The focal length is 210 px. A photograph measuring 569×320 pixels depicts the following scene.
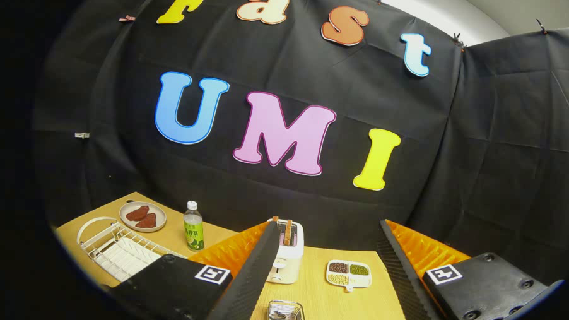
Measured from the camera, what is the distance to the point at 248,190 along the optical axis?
768mm

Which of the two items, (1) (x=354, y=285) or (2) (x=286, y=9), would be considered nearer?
(1) (x=354, y=285)

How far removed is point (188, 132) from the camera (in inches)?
28.45

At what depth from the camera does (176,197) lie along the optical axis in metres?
0.770

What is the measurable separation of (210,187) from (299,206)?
13.97 inches

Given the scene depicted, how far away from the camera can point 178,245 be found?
0.545m

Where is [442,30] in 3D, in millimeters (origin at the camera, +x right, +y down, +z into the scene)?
(843, -843, 679)

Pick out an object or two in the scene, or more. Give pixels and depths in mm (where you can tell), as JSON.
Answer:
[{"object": "round plate", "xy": [142, 215]}, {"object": "small wire basket", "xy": [285, 310]}, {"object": "wooden table", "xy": [359, 317]}, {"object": "white toaster", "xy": [288, 252], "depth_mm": 460}, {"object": "white wire dish rack", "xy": [117, 250]}, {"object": "green-labelled bottle", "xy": [193, 226], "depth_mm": 515}]

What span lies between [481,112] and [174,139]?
1.369m

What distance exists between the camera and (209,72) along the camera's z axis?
27.69 inches

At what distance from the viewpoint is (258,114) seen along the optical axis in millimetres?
733

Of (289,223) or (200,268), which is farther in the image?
(289,223)

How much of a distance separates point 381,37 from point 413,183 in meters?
0.805

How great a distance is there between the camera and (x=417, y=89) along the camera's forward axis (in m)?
0.744

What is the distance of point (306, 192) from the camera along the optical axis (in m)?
0.782

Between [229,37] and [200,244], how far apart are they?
85.4 cm

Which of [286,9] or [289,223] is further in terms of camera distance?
[286,9]

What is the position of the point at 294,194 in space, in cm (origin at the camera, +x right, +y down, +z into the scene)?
(3.3, 14.9, 78.0)
